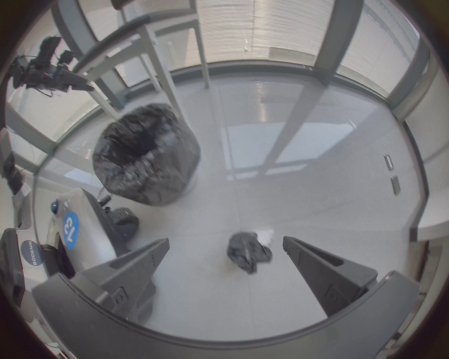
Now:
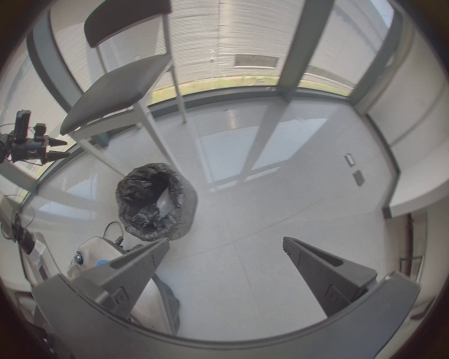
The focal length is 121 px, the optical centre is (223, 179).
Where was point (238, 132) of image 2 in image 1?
[266, 103]
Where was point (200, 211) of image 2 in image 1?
[205, 183]
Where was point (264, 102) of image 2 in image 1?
[299, 81]
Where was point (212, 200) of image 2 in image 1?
[222, 172]
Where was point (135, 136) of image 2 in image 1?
[152, 99]
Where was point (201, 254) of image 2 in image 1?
[195, 238]
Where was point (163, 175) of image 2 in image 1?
[159, 115]
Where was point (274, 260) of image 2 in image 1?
[287, 267]
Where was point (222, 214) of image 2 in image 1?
[231, 192]
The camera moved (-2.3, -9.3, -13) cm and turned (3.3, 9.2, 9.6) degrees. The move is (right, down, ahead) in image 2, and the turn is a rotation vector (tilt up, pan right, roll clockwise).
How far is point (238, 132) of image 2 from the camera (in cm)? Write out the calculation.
Same point in image 1: (266, 103)
Lens distortion: too large to triangulate
Depth ≈ 72.2 cm
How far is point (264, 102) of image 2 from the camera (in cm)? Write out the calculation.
Same point in image 1: (299, 81)
Lens distortion: too large to triangulate
Depth ≈ 85.8 cm
